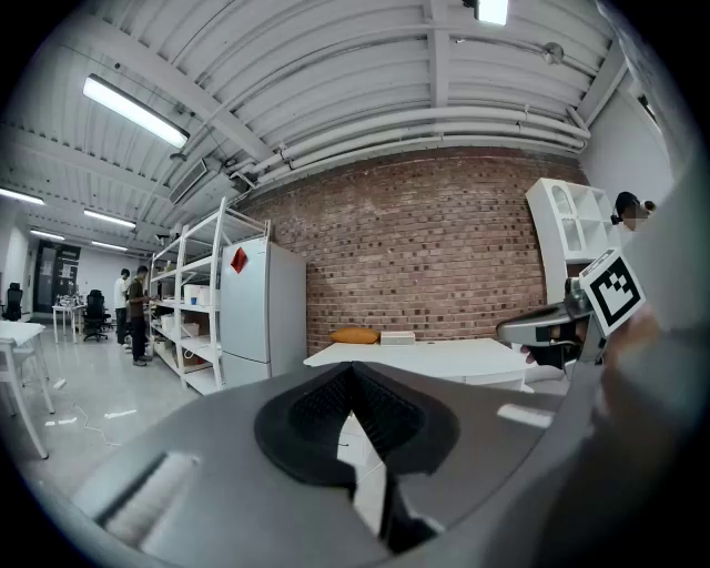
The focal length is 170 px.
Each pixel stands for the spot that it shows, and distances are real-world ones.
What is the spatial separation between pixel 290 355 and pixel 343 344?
0.441m

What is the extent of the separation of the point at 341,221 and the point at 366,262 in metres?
0.496

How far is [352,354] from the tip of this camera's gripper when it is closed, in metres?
1.003

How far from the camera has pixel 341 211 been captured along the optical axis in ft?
5.189

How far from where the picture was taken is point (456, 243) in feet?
4.083

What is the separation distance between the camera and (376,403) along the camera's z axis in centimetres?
8.0

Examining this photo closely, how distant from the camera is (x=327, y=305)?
5.016 ft

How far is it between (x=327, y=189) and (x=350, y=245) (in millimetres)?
732

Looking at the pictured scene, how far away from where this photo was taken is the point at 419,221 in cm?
135.0

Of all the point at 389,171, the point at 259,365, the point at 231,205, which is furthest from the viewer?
the point at 231,205

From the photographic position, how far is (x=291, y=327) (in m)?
1.279

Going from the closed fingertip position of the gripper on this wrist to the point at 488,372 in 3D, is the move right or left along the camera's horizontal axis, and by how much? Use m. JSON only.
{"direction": "right", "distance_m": 0.621}

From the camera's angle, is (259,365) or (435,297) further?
(435,297)

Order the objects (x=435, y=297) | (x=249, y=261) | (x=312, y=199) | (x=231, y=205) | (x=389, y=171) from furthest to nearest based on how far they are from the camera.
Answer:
(x=231, y=205), (x=312, y=199), (x=389, y=171), (x=435, y=297), (x=249, y=261)

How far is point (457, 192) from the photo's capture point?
1266mm

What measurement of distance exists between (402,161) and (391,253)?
3.289 feet

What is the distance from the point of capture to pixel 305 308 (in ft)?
4.967

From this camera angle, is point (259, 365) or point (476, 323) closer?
point (259, 365)

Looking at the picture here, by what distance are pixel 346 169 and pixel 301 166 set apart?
1.628 feet

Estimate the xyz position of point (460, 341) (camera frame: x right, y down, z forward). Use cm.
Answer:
(84.8, 45.5, 114.2)

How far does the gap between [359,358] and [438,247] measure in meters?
1.062

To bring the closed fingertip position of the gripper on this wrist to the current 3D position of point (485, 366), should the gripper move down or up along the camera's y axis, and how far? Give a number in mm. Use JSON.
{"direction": "down", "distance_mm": 366}

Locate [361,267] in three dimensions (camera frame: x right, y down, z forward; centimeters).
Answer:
(7.2, -13.7, 146.7)

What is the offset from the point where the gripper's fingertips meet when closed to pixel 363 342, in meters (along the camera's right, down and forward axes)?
(0.072, 0.400, 1.128)

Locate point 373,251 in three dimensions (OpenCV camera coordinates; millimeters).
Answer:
(180, -283, 1447)

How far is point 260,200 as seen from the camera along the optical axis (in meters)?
1.983

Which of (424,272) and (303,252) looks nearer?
(424,272)
